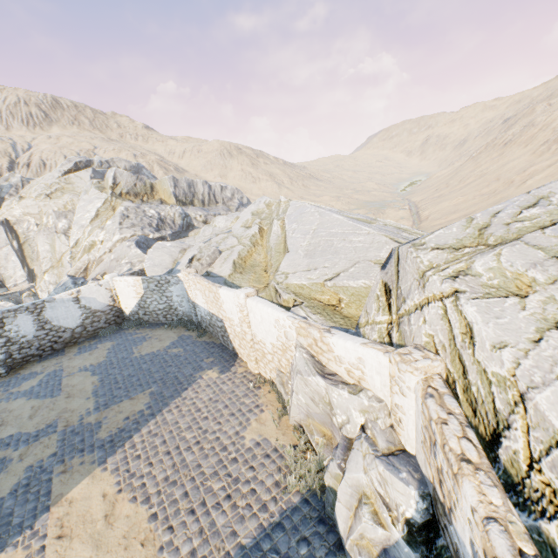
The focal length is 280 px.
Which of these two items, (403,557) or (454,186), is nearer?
(403,557)

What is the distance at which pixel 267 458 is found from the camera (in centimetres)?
712

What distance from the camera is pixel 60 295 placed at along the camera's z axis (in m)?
15.4

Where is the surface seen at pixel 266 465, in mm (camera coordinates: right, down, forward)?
(-314, 4629, 6938)

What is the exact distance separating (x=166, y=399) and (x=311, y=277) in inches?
279

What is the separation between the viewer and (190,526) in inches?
230

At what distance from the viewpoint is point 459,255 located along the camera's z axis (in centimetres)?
654

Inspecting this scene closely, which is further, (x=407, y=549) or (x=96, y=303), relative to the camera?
(x=96, y=303)

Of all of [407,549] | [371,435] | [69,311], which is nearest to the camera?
[407,549]

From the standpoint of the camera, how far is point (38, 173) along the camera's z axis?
61.9 m

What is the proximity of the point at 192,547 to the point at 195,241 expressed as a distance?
22.1 meters

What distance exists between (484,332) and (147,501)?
7.98 meters

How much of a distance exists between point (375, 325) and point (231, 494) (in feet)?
17.8

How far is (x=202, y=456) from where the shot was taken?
745 cm

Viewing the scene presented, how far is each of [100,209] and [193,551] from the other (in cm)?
3631

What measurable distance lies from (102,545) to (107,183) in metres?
37.5

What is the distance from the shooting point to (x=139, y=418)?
9.24 meters

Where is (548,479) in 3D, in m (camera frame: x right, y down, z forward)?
(3.20, 2.38, 3.31)

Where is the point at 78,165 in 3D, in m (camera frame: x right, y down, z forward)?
(-30.73, -17.40, 42.66)

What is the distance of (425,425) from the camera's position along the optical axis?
434 cm

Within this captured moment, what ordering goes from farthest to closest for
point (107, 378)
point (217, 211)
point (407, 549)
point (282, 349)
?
point (217, 211)
point (107, 378)
point (282, 349)
point (407, 549)

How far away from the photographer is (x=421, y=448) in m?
4.66

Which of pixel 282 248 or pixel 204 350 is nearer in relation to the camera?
pixel 204 350
